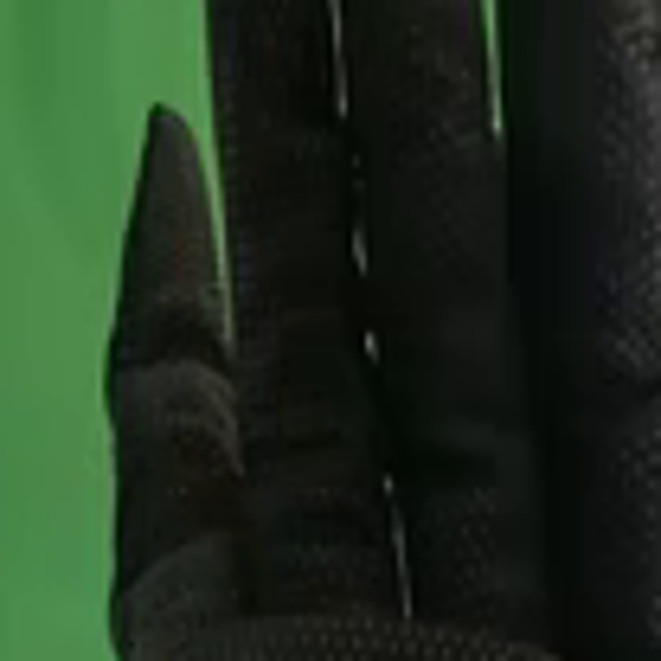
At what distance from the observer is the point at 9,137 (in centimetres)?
121.2

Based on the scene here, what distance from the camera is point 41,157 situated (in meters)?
1.225

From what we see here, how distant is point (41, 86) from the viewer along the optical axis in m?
1.220

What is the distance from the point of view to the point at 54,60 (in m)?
1.223

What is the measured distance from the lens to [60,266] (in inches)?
48.85

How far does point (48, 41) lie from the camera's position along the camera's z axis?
48.07 inches
